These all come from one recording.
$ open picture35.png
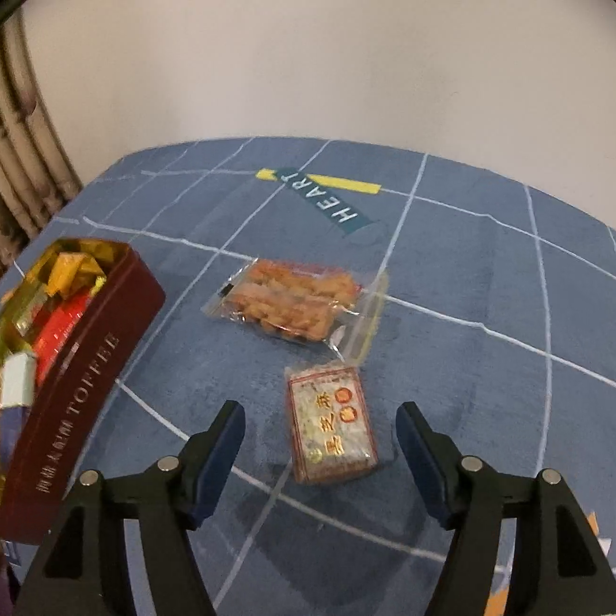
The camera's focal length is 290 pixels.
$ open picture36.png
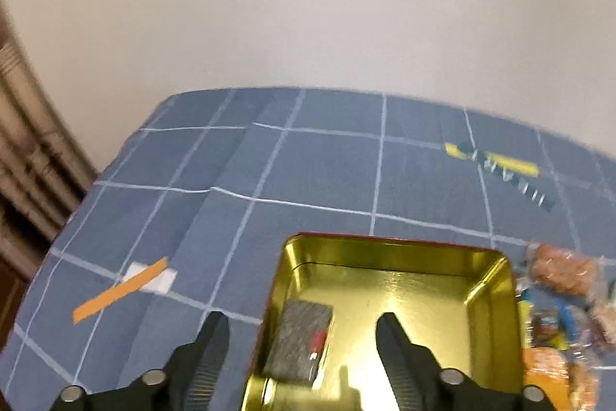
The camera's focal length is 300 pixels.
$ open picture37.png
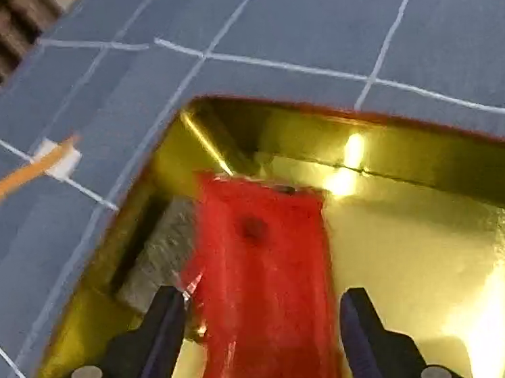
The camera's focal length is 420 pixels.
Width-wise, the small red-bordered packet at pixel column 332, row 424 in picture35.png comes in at 3.2cm.
